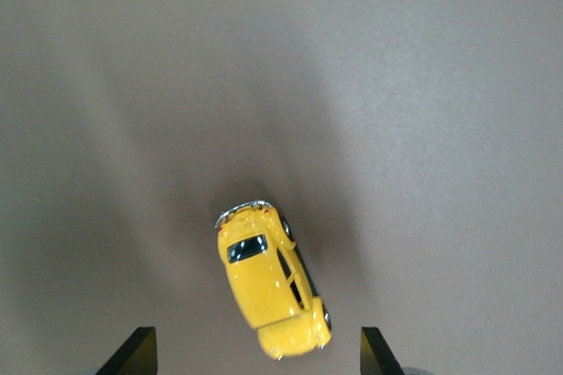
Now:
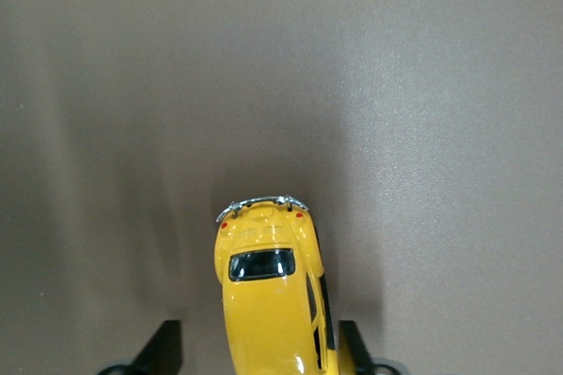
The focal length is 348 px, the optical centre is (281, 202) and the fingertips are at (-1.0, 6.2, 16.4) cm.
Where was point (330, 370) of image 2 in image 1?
[316, 307]
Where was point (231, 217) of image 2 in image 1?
[224, 223]
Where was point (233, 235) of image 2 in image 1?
[227, 234]
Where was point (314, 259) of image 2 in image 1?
[282, 237]
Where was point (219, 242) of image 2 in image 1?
[219, 241]
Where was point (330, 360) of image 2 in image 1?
[315, 301]
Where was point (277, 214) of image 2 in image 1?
[252, 213]
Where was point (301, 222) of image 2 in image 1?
[268, 215]
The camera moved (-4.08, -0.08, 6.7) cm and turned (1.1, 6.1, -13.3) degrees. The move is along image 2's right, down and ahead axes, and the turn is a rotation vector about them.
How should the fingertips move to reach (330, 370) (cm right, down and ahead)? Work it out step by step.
Same point in image 1: (316, 307)
Lens distortion: small
Without the rotation = (316, 307) rotated by (-1.1, -6.1, 13.3) degrees = (253, 315)
Disparity in x = 253 - 330 = -77 px
Pixels from centre = 253 - 281 = -28 px
Depth = (focal length * move right - pixels from centre * move ahead) / disparity = (348 * (-4.08) - (-28) * 6.7) / (-77) = (-1419.84 - (-187.6)) / (-77) = -1232.24 / (-77) = 16.0 cm
Right of the camera = (x - centre x) * depth / focal length = (330 - 281) * 16.0 / 348 = 2.3 cm
Down from the camera = (y - centre y) * depth / focal length = (370 - 202) * 16.0 / 348 = 7.7 cm
From the fingertips = (right, down, depth) - fingertips = (2.3, 7.7, 16.0) - (-1.0, 6.2, 16.4) = (3.3, 1.5, -0.4) cm
Would the fingertips close on that exact spot? maybe
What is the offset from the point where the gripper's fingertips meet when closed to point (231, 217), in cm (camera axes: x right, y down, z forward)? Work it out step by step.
Same point in image 1: (224, 223)
Lens distortion: small
Without the rotation = (224, 223) rotated by (-1.1, -6.1, 13.3) degrees = (181, 212)
Disparity in x = 181 - 231 = -50 px
Pixels from centre = 181 - 281 = -100 px
Depth = (focal length * move right - pixels from centre * move ahead) / disparity = (348 * (-4.08) - (-100) * 6.7) / (-50) = (-1419.84 - (-670)) / (-50) = -749.84 / (-50) = 15.0 cm
Right of the camera = (x - centre x) * depth / focal length = (231 - 281) * 15.0 / 348 = -2.2 cm
Down from the camera = (y - centre y) * depth / focal length = (217 - 202) * 15.0 / 348 = 0.6 cm
From the fingertips = (right, down, depth) - fingertips = (-2.2, 0.6, 15.0) - (-1.0, 6.2, 16.4) = (-1.2, -5.6, -1.4) cm
Would the fingertips close on that exact spot? no
